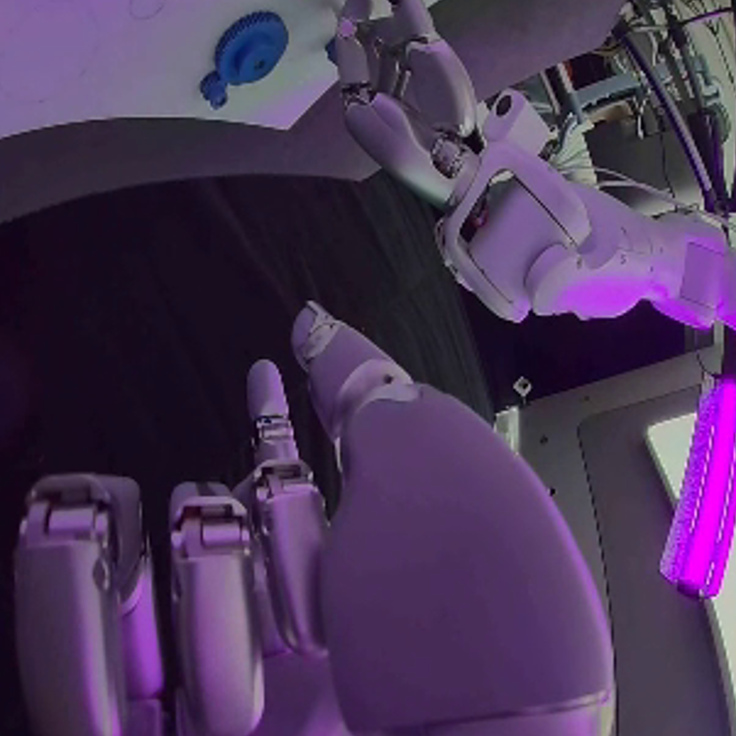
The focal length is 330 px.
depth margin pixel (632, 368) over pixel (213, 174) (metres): 1.956
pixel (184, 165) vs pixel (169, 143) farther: pixel (184, 165)
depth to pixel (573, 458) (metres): 2.231
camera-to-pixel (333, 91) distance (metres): 0.373
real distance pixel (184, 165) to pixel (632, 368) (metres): 3.179
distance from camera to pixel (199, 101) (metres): 0.246
